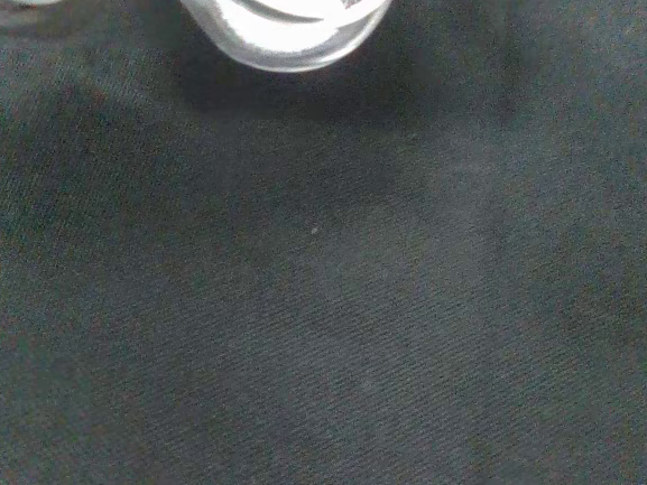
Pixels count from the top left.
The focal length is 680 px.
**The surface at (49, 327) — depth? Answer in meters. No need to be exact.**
The depth is 0.11 m.

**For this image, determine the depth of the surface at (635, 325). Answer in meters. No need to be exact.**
Depth: 0.13 m.

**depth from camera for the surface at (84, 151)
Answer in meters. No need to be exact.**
About 0.12 m.

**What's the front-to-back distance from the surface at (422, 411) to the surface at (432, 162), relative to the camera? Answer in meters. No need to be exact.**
Something like 0.02 m.

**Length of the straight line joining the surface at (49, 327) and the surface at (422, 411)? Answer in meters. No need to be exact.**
0.06 m or so.

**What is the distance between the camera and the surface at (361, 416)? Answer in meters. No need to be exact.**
Around 0.11 m.

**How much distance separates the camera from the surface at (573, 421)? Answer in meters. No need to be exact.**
I'd estimate 0.12 m.

